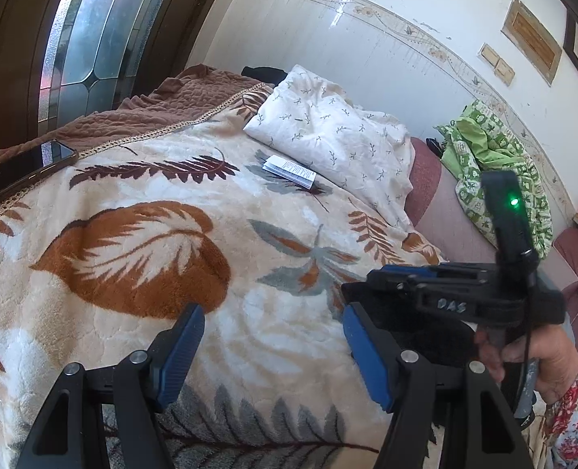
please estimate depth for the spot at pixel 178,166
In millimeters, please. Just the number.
276
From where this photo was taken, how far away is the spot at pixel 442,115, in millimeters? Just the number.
691
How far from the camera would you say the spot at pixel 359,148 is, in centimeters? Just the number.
46.2
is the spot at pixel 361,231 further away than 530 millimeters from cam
No
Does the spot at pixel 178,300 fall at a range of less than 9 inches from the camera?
Yes
